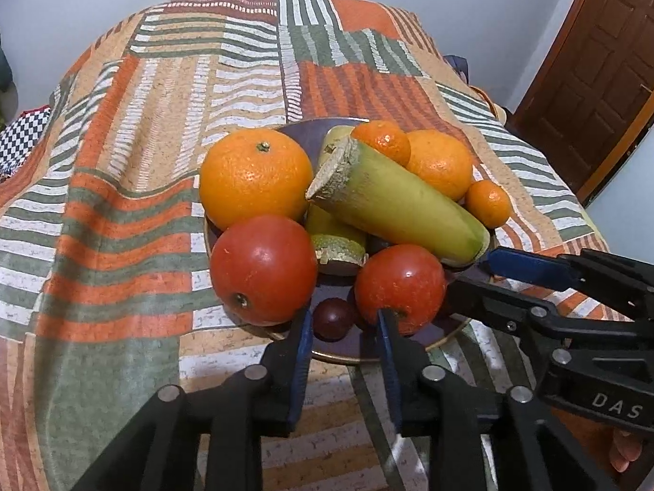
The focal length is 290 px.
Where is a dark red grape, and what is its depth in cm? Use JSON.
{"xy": [334, 317], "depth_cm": 13.0}
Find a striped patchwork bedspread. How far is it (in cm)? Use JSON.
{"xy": [120, 315], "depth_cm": 12.5}
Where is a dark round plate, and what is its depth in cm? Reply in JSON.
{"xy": [355, 349], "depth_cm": 13.5}
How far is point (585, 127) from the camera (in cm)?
125.7
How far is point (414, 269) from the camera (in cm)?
12.9
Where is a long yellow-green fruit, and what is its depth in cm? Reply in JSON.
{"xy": [360, 185], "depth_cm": 12.3}
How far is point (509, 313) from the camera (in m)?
0.106
